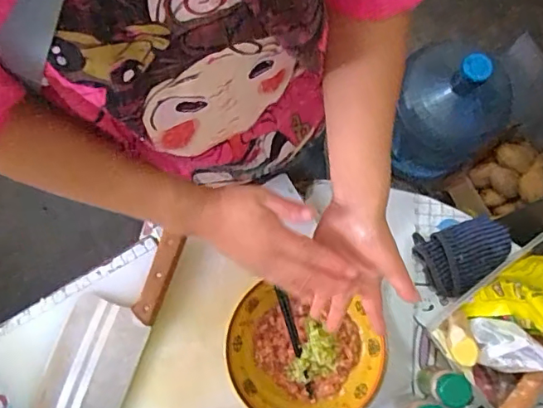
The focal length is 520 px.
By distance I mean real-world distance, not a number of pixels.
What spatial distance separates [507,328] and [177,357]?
0.39 m

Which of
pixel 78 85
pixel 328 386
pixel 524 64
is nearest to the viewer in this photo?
pixel 78 85

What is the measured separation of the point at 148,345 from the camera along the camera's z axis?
65.7cm

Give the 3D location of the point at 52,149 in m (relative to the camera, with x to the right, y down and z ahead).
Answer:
(-0.183, -0.045, 0.442)

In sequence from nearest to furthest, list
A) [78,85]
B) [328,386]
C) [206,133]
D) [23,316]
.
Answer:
[78,85] → [206,133] → [328,386] → [23,316]

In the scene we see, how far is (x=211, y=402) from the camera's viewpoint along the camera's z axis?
0.65 m

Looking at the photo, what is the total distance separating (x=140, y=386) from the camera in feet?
2.13

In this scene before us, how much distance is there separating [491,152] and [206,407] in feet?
2.96

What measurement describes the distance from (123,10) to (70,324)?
47.8cm

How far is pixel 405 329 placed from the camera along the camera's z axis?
0.68 metres

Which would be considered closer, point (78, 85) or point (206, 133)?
point (78, 85)

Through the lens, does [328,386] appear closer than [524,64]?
Yes

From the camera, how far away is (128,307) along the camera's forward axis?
662mm

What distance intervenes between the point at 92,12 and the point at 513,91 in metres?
1.01

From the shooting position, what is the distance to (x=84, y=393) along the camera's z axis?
64.5 centimetres

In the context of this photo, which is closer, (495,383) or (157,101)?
(157,101)

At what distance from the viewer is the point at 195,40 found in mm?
340

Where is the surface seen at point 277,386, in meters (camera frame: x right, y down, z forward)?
(0.007, 0.217, 0.616)

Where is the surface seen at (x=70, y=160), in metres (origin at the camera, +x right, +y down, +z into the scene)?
(-0.172, -0.037, 0.450)

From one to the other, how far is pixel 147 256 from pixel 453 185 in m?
0.82

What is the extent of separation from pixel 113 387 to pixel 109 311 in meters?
0.09

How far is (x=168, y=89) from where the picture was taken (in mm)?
382

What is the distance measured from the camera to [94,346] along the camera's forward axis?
2.150ft
